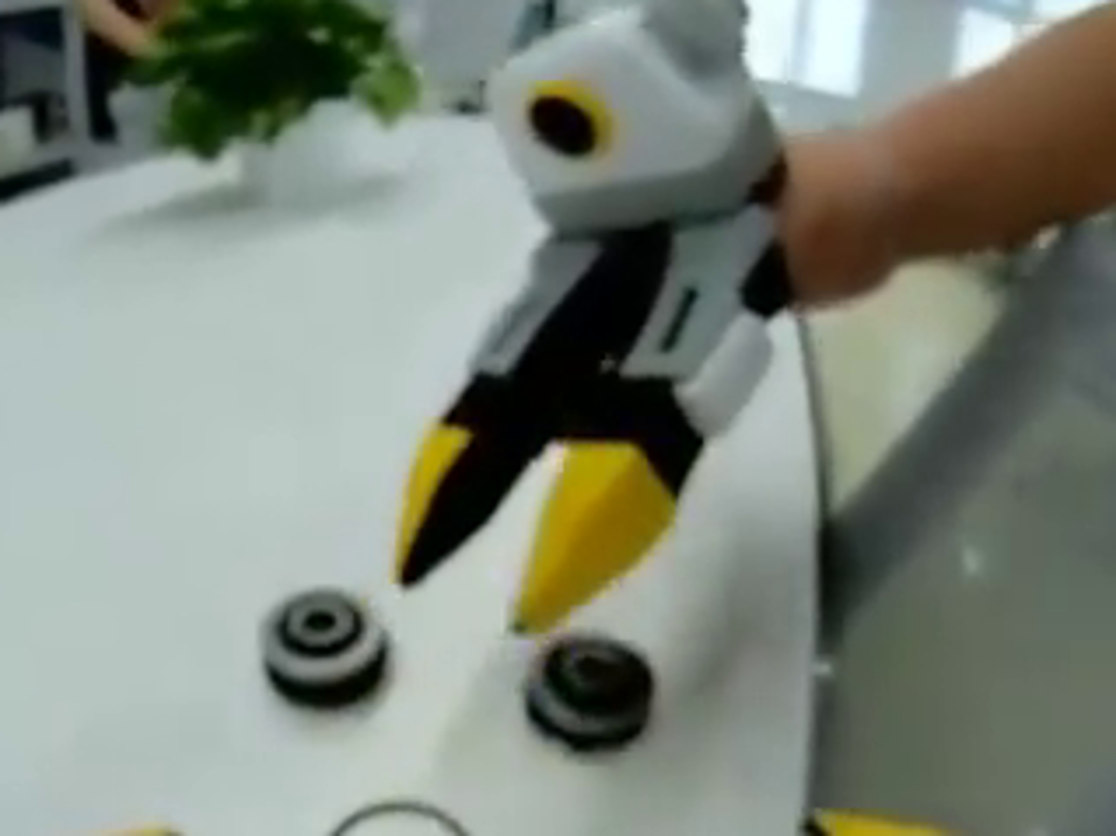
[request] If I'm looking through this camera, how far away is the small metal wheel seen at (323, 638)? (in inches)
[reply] ~9.3 in.
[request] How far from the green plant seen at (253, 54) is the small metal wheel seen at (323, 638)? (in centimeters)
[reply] ~72.1 cm.
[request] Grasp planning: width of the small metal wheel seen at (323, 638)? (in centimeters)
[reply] ~4.1 cm.
